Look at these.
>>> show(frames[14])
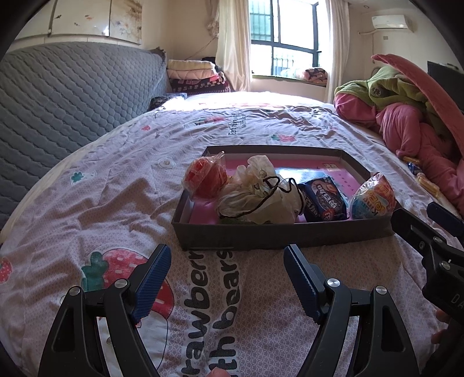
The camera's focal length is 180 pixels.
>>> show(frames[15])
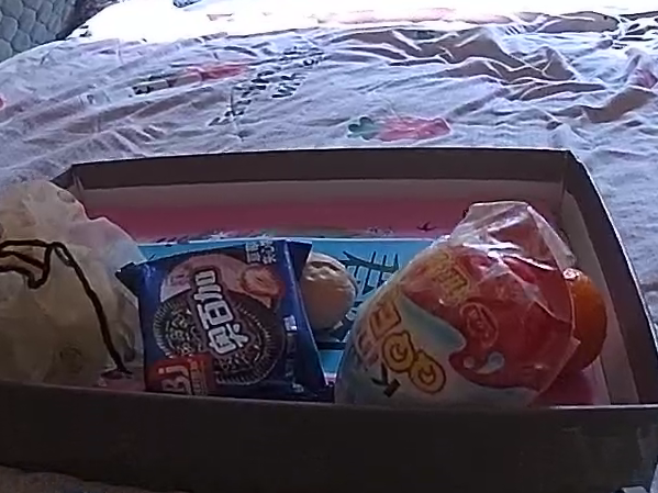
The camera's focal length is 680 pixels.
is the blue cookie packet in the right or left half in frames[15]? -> left
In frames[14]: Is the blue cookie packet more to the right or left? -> right
